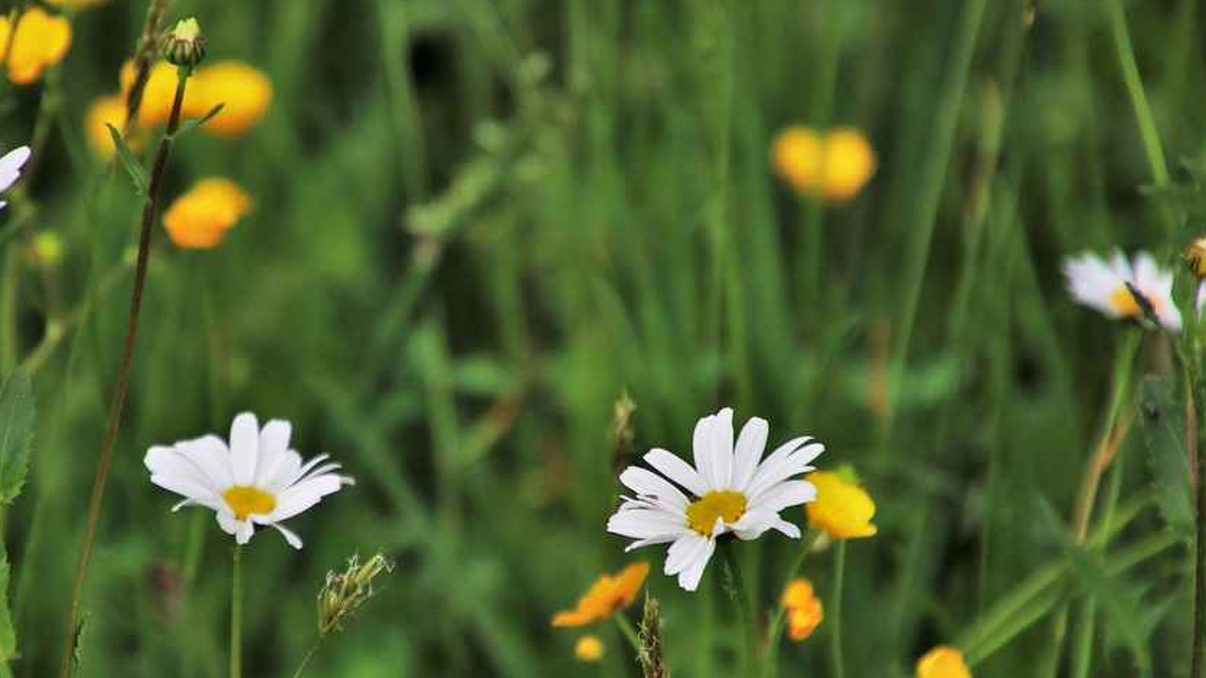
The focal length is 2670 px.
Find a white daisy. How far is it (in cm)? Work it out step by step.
Position in the image: (715, 494)
Edges: (613, 533), (822, 446)
Apparent size = √((822 - 613)² + (533 - 446)²) = 226 px
True size ≈ 4.8 cm
Depth = focal length · true size / apparent size = 2670 · 4.8 / 226 = 56.7 cm
